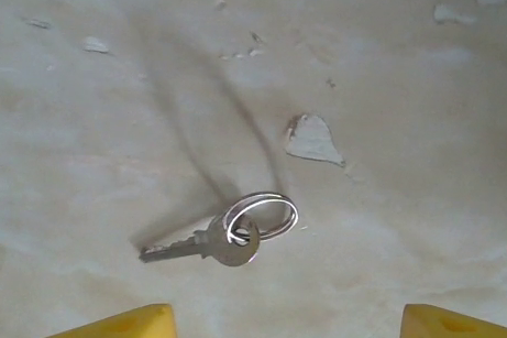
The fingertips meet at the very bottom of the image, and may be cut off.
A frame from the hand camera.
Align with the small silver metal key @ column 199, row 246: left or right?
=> It's left for the small silver metal key @ column 199, row 246.
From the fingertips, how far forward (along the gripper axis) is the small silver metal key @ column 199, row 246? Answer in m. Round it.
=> Close to 0.04 m.
